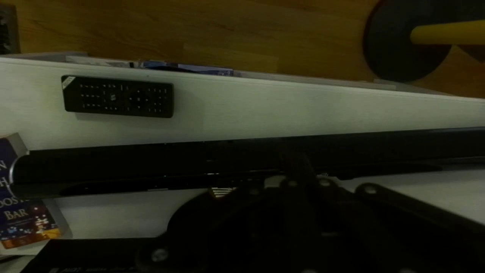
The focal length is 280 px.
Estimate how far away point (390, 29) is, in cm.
105.1
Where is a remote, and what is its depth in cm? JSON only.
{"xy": [118, 97], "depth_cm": 43.7}
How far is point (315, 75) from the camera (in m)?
1.12
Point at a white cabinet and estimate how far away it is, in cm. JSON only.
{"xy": [303, 105], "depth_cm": 47.3}
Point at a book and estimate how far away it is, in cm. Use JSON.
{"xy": [23, 223], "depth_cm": 48.3}
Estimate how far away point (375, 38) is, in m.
1.06
